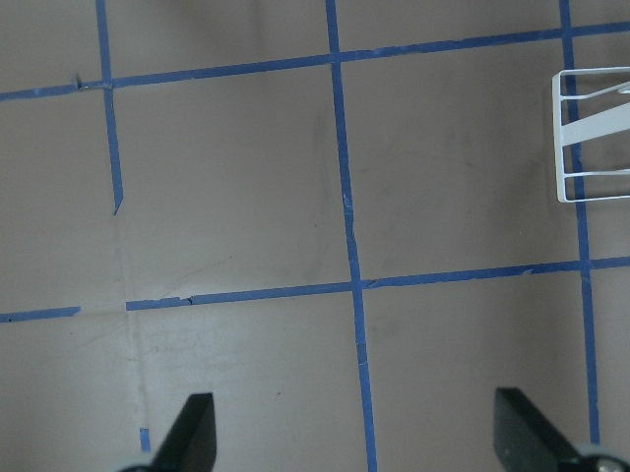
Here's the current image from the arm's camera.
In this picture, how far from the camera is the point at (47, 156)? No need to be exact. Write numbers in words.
twenty inches
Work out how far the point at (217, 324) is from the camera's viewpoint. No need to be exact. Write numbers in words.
twenty inches
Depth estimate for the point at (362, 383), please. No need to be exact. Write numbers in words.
nineteen inches
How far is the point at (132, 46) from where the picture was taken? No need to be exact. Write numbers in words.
nineteen inches
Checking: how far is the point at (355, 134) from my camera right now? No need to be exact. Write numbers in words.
nineteen inches
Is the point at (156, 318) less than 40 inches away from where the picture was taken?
yes
